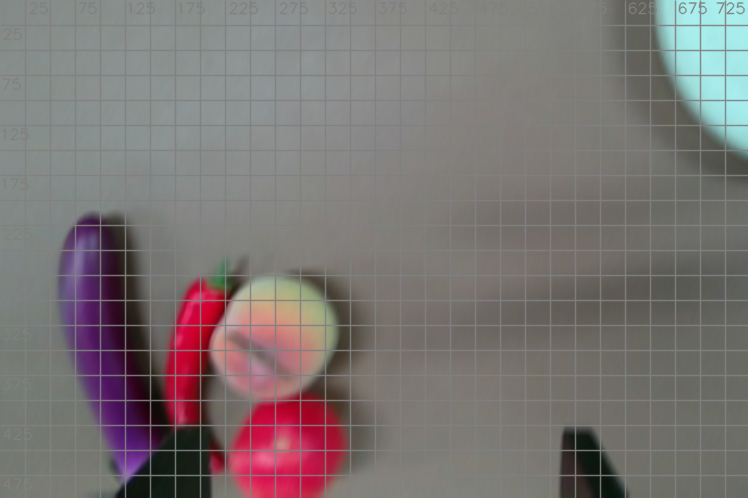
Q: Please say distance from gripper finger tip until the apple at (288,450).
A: 26.1 centimeters.
